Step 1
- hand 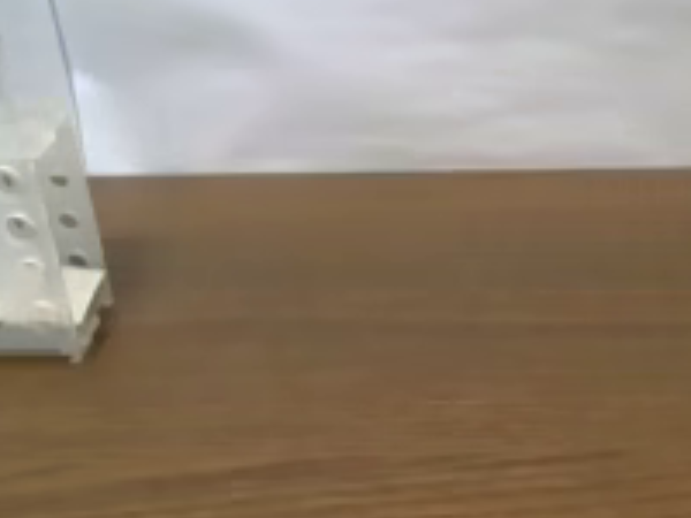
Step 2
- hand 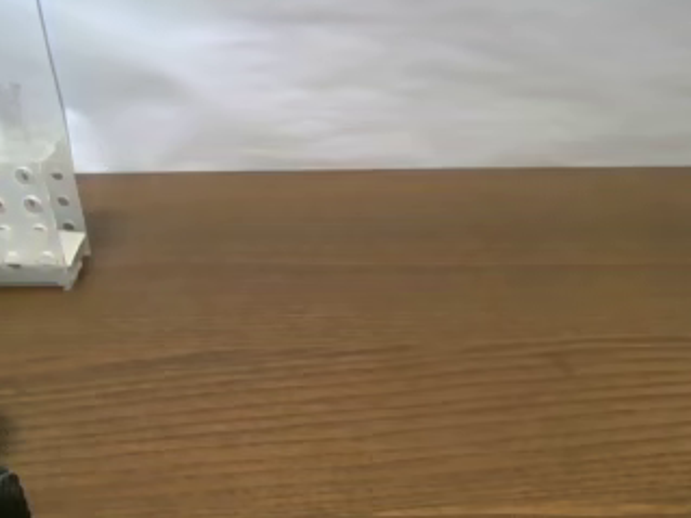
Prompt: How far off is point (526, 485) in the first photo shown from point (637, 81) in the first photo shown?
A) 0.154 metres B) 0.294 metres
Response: B

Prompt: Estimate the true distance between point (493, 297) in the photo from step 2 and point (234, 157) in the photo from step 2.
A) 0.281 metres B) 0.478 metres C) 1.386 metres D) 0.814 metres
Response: A

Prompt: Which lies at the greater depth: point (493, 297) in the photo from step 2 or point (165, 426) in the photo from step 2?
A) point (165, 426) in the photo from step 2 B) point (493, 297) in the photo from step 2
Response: B

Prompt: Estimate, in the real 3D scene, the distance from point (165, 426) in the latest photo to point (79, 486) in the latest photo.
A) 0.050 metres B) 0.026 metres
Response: A

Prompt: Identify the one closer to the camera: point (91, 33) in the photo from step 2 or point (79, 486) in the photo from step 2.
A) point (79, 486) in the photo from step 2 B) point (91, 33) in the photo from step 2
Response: A

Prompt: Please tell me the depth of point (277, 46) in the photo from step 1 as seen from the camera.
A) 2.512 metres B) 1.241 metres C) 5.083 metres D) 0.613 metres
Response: D

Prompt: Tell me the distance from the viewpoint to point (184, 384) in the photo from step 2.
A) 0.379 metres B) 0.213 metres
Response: A

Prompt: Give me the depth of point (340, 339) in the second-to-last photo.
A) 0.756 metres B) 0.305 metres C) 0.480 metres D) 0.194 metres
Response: C

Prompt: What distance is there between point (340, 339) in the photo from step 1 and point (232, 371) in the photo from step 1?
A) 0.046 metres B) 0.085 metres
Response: A

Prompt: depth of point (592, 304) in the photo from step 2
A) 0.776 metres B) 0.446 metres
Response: B

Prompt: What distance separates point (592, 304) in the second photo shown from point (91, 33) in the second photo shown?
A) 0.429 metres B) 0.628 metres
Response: A

